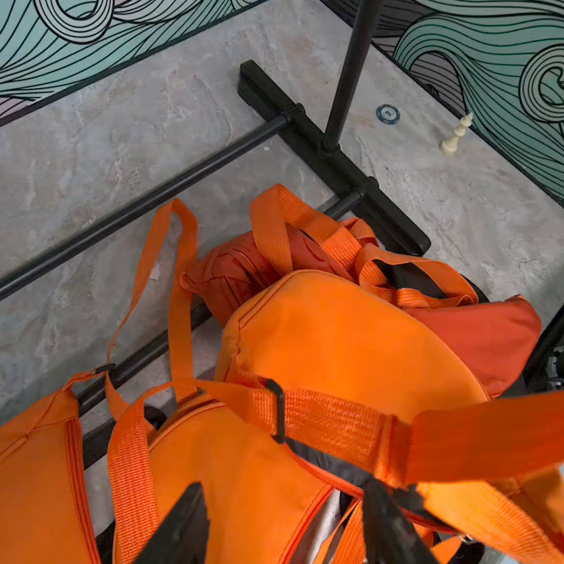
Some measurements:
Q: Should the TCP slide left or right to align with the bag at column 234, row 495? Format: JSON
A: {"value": "left"}
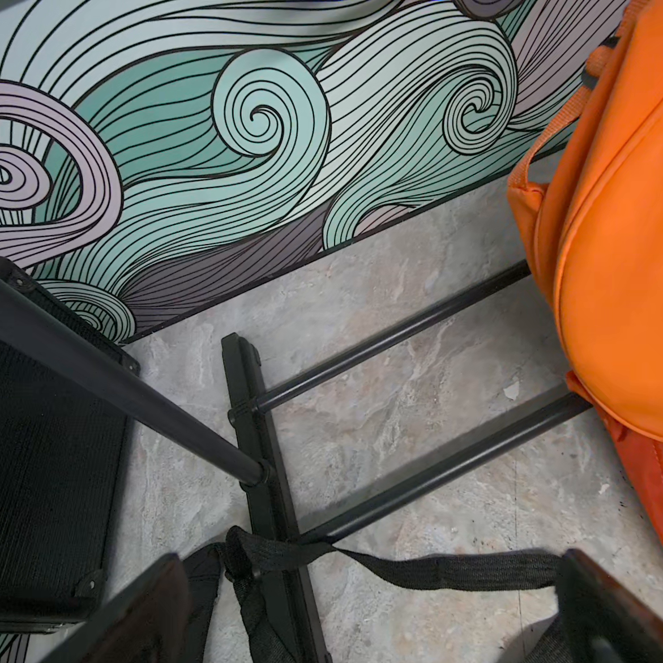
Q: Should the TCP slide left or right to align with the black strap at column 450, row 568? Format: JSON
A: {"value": "right"}
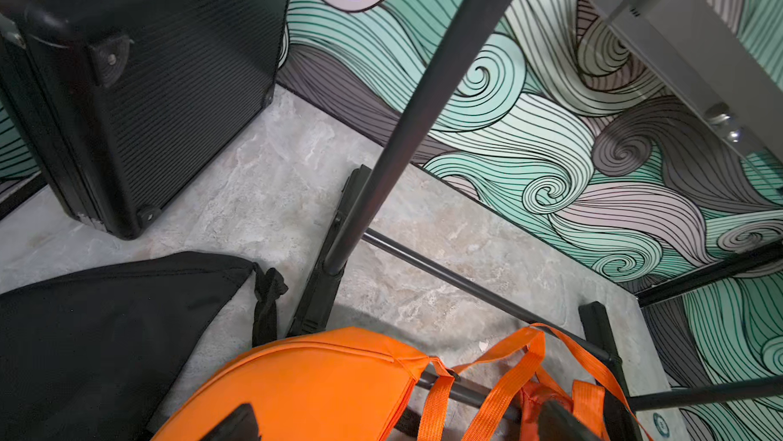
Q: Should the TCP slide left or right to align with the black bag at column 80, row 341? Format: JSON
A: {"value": "left"}
